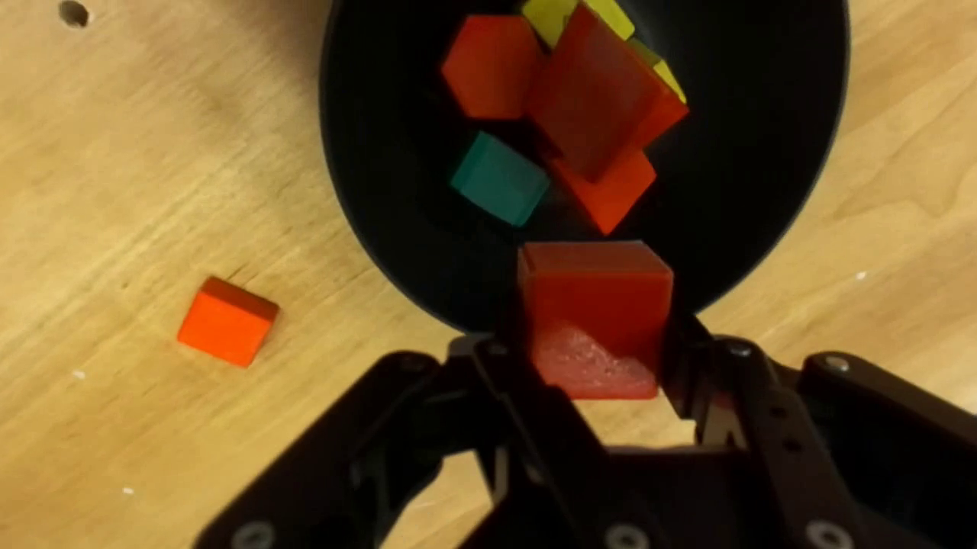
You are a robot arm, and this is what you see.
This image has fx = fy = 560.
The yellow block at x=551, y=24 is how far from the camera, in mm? 203 mm
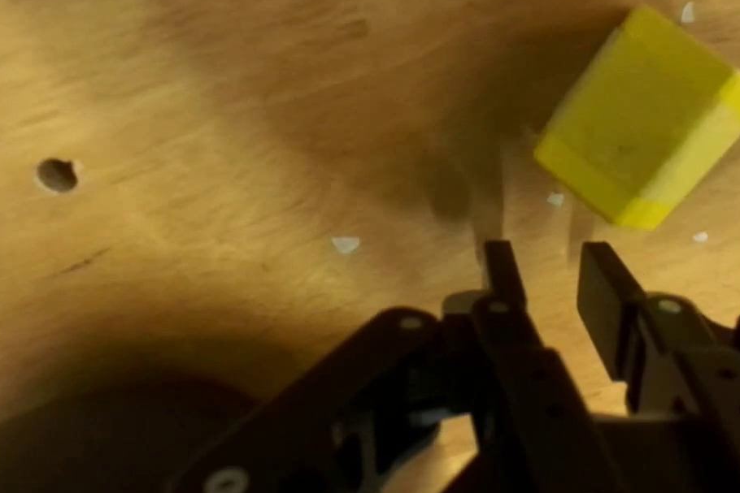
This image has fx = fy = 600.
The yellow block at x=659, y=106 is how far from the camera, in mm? 134 mm
